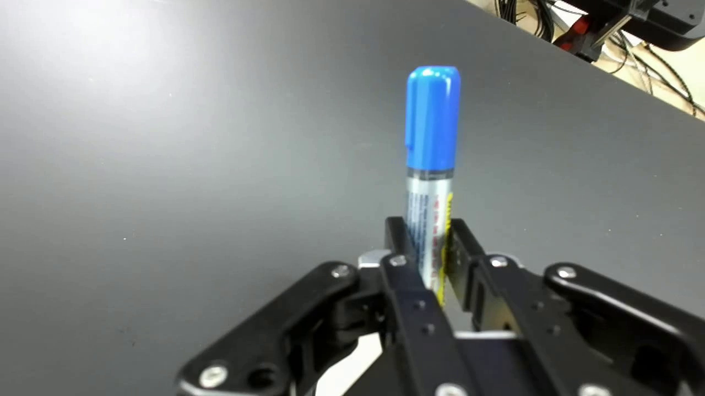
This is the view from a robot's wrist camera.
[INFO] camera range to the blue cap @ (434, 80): 6 in
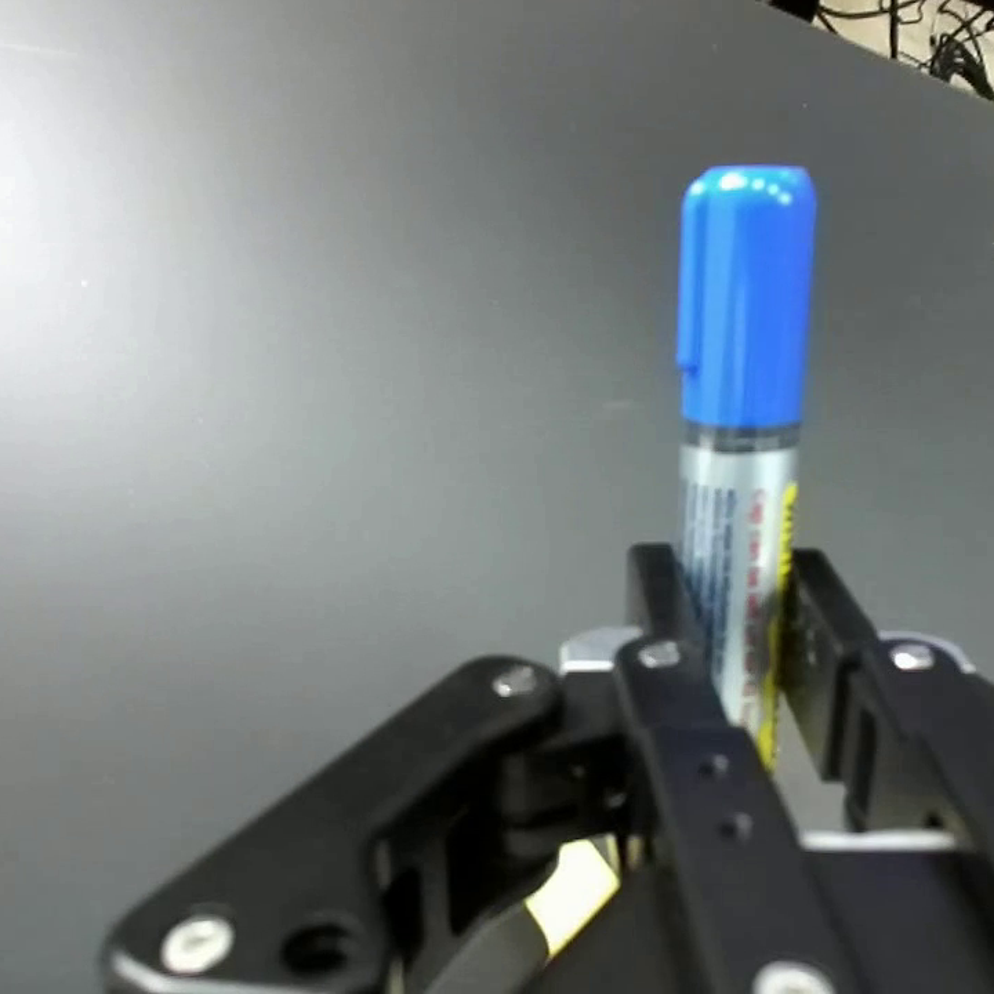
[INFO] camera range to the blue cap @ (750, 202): 5 in
